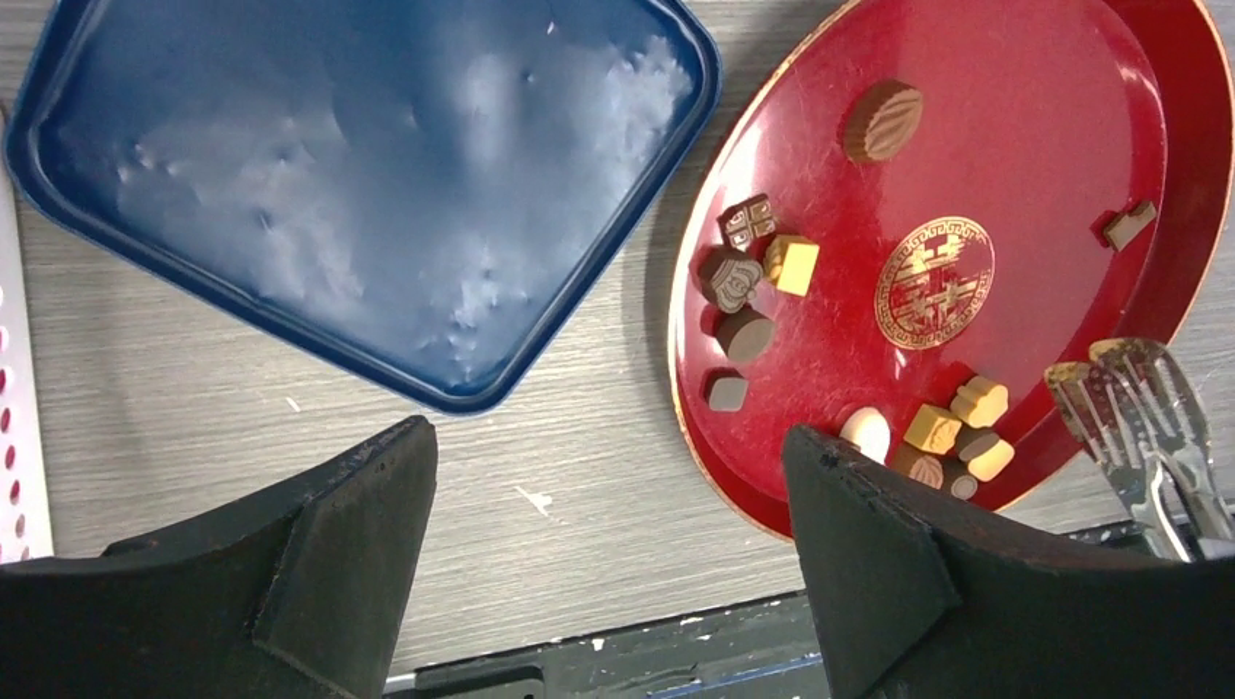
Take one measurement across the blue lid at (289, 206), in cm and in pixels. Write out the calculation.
Physical size ≈ 21.2 cm
Edges: (38, 206), (645, 206)
Size in pixels = 645 − 38 = 607 px
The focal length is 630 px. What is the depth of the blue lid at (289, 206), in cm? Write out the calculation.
Distance = focal length × physical size ÷ size in pixels = 630 × 21.2 ÷ 607 = 22.0 cm
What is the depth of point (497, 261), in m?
0.260
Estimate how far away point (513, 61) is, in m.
0.231
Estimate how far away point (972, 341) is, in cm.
34.3
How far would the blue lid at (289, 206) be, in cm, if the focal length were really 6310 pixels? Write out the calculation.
Distance = focal length × physical size ÷ size in pixels = 6310 × 21.2 ÷ 607 = 220.4 cm
